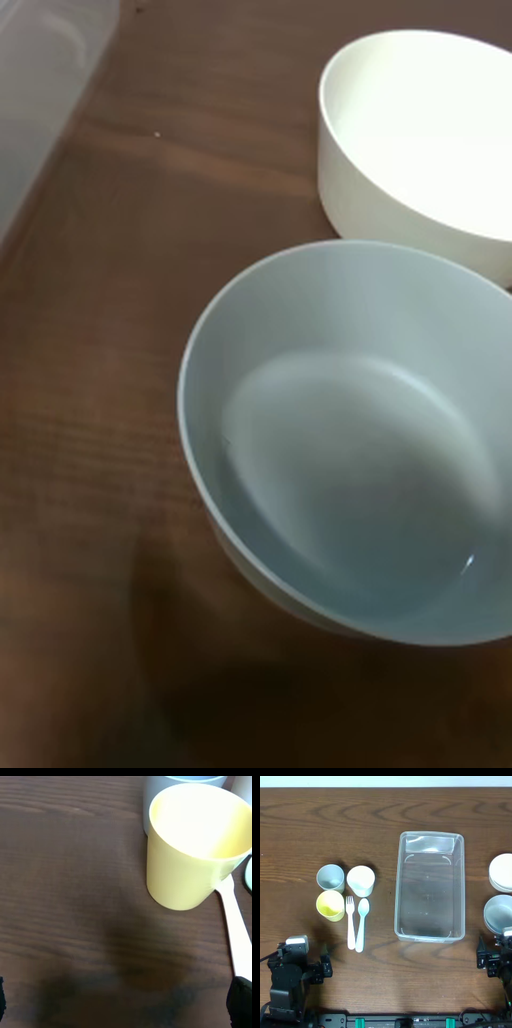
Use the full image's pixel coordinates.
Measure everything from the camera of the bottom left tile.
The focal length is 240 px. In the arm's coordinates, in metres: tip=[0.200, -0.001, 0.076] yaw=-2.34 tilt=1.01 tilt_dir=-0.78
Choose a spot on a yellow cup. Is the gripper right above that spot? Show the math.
Yellow cup: at (198, 845)
Going straight down, the gripper lands at: (108, 1016)
Gap right in the image ≈ 0.079 m
Gap up in the image ≈ 0.139 m
Image right, in the arm's axes = (cos(yaw), sin(yaw)) = (cos(-2.34), sin(-2.34)) = (-0.696, -0.718)
Image up, in the arm's axes = (-sin(yaw), cos(yaw)) = (0.718, -0.696)
Move = gap right × image right + gap up × image up = 0.079 × (-0.696, -0.718) + 0.139 × (0.718, -0.696) = (0.045, -0.153) m
Goal = tip + move = (0.200, -0.001) + (0.045, -0.153) = (0.245, -0.154) m
Length of the move = √(0.045² + (-0.153)²) = 0.159 m
Lined up (within 0.02 m)? 0.159 ≥ 0.02, so no
